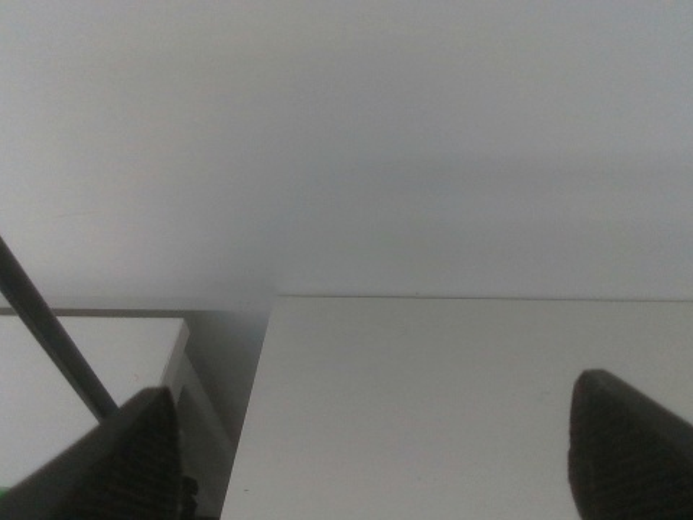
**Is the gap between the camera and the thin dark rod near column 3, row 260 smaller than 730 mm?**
Yes.

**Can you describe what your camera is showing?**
I see a plain white surface against a pale grey wall, with another white surface and a slanted dark rod on the left, and two dark gripper fingers at the lower corners.

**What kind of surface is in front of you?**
It is a plain, flat white surface set against a pale wall.

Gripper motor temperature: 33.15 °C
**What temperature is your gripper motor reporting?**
My gripper motor is reporting 33.15 °C.

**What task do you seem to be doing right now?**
No clear task is visible, as my gripper is open with nothing between its fingers.

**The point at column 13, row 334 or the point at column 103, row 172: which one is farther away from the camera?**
The point at column 13, row 334.

